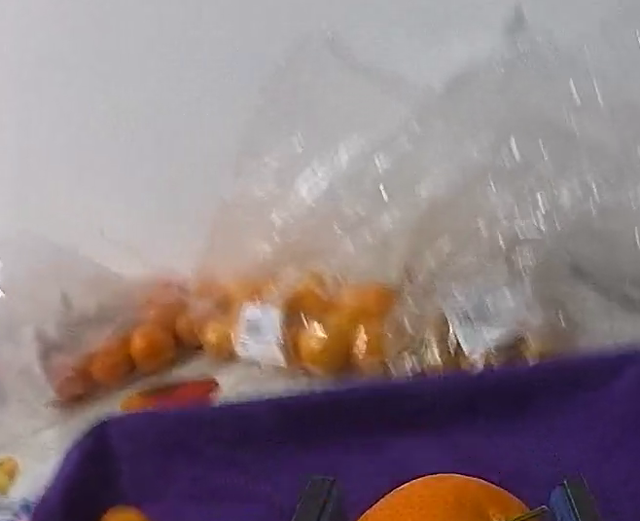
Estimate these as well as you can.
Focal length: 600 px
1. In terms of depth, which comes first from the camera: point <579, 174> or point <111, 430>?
In the comparison between point <579, 174> and point <111, 430>, the closer to the camera is point <579, 174>.
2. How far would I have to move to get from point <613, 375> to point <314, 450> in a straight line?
The distance separating point <613, 375> and point <314, 450> is roughly 15.6 cm.
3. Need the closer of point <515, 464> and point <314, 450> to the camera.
For point <515, 464> versus point <314, 450>, closer to the camera is point <515, 464>.
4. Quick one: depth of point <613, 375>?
Point <613, 375> lies at roughly 24.7 cm from the camera.
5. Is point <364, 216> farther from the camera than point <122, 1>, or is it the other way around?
Of point <364, 216> and point <122, 1>, the more remote from the camera is point <122, 1>.
